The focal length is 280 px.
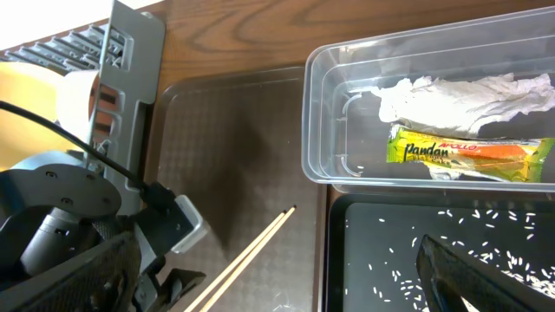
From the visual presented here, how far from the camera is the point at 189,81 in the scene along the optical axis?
0.459m

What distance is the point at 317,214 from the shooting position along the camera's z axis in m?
0.342

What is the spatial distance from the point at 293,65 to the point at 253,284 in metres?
0.296

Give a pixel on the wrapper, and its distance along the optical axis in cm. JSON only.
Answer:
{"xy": [469, 153], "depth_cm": 27.3}

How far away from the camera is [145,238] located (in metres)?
0.255

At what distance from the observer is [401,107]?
0.302 m

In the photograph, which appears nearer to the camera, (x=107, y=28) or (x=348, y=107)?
(x=348, y=107)

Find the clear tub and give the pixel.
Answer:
[364,130]

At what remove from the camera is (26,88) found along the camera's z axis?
1.506 ft

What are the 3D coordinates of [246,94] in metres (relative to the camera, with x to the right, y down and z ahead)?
(-0.042, -0.088, 0.415)

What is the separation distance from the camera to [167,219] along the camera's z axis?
260 mm

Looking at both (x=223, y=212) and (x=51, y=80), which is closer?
(x=223, y=212)

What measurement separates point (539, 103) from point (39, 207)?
406mm

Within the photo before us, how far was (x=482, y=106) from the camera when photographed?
26.9 cm

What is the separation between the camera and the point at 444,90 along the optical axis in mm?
283

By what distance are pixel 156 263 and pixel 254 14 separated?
1.229 ft

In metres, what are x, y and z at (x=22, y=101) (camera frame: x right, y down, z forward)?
(-0.413, -0.087, 0.457)

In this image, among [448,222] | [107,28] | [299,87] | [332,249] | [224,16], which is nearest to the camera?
[448,222]

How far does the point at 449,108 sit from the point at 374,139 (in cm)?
8.1
